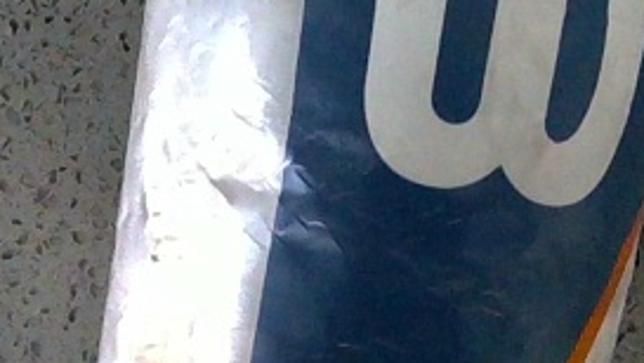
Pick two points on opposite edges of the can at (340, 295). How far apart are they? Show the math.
Real span ≈ 6.1 cm
Opposite edges: (114, 268), (615, 328)
Span in the image = sqrt((615 - 114)^2 + (328 - 268)^2) = 505 px
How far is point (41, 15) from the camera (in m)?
0.179
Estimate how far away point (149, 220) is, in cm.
11.0
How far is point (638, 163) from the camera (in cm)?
10.5
